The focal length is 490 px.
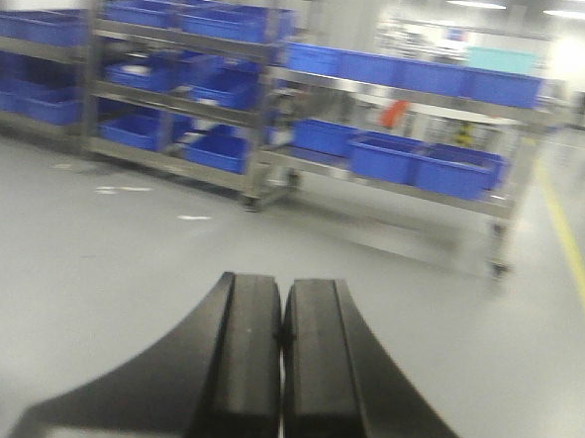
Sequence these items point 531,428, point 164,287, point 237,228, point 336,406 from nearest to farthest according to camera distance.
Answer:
1. point 336,406
2. point 531,428
3. point 164,287
4. point 237,228

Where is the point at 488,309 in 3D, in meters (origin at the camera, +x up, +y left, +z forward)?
(-0.405, -0.874, 2.259)

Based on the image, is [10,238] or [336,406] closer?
[336,406]

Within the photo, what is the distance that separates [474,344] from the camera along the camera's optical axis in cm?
198.9

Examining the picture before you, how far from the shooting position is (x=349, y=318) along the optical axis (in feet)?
0.32

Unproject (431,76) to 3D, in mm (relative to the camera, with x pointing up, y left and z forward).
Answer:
(617, -598, 2113)

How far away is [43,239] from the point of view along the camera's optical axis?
2177 mm

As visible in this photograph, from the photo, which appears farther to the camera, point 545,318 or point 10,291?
point 545,318

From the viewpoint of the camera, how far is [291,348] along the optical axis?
3.46 inches

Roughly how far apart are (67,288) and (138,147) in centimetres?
119.3

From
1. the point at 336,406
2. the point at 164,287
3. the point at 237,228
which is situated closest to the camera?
the point at 336,406

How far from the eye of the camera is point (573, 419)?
1.70 m

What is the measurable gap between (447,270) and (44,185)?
7.448 ft

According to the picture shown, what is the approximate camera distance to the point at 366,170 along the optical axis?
2.58m

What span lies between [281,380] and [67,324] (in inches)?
69.72

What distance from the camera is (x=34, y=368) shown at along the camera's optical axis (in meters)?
1.47

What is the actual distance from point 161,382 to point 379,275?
2353 millimetres

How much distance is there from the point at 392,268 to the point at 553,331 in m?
0.73

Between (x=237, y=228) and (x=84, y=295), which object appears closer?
(x=84, y=295)

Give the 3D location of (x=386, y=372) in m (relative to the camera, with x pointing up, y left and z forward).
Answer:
(-0.025, -0.015, 0.082)

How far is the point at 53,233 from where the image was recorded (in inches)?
88.38

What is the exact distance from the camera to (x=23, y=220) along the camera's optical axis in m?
2.35

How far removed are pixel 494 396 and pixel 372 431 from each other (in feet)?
6.25
